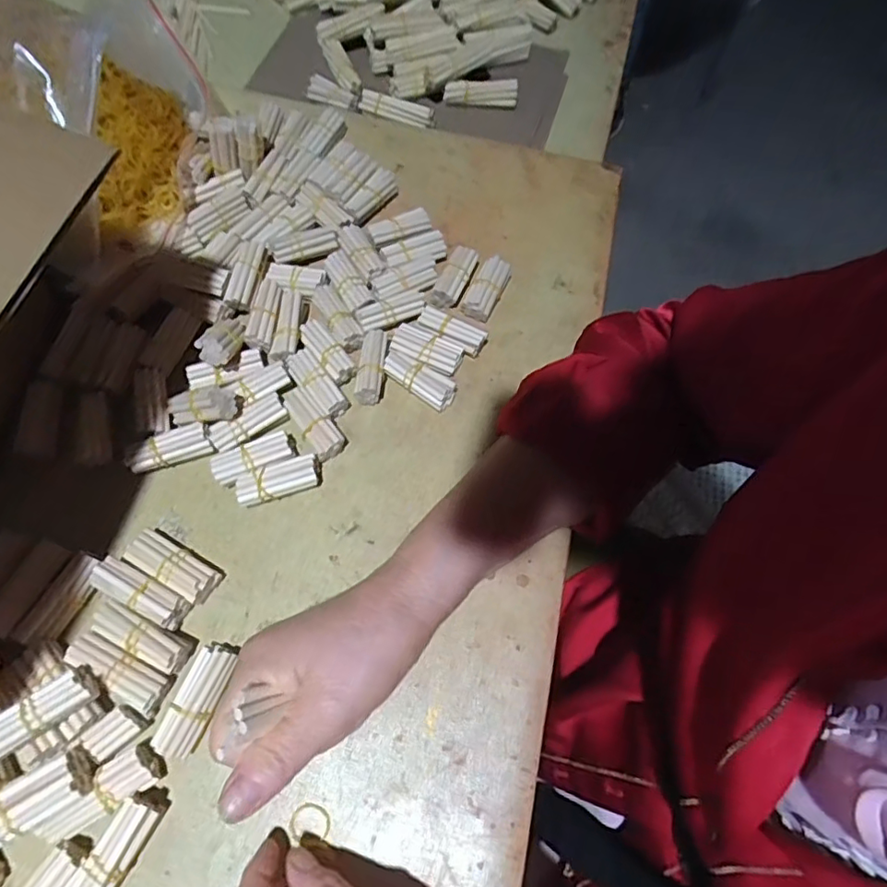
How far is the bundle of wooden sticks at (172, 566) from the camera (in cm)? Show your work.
Edge pixels: (133, 539), (213, 591)
Physical size: about 5.8 cm
Size in the image = sqrt((213 - 133)^2 + (591 - 539)^2) = 95 px
Focal length: about 570 px
Distance = focal length * physical size / size in the image = 570 * 5.8 / 95 = 34.8 cm
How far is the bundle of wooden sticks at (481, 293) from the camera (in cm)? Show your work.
Edge pixels: (501, 258), (470, 317)
Physical size: about 5.1 cm
Size in the image = sqrt((501 - 470)^2 + (317 - 258)^2) = 67 px
Distance = focal length * physical size / size in the image = 570 * 5.1 / 67 = 43.4 cm
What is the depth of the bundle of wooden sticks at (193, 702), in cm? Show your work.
Edge pixels: (225, 644), (167, 761)
Physical size: about 7.3 cm
Size in the image = sqrt((225 - 167)^2 + (761 - 644)^2) = 131 px
Distance = focal length * physical size / size in the image = 570 * 7.3 / 131 = 31.8 cm
